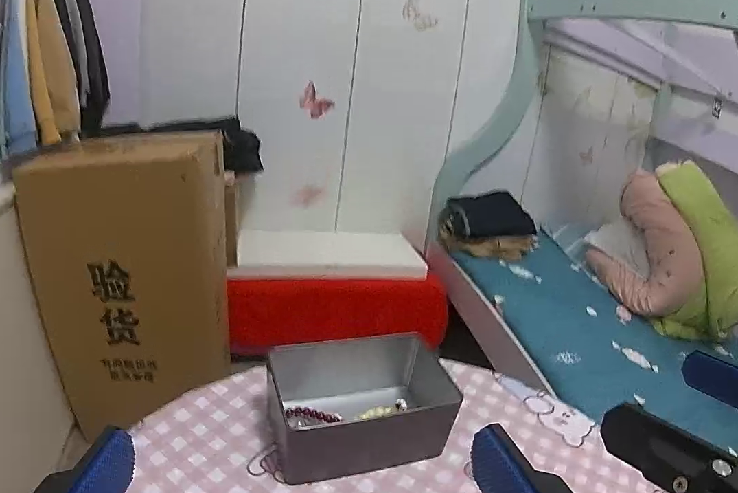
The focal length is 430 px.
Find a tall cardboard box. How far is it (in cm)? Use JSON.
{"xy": [129, 277], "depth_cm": 87.4}
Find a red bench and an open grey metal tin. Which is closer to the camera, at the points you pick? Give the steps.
Red bench: at (339, 307), depth ≈ 140.1 cm
Open grey metal tin: at (373, 448), depth ≈ 31.3 cm
Compare the depths: 31.3 < 140.1
Closer: open grey metal tin
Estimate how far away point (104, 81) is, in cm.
110.9
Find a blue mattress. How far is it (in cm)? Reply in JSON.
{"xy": [599, 331], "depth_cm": 106.0}
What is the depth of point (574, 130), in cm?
144.9
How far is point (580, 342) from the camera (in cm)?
100.6
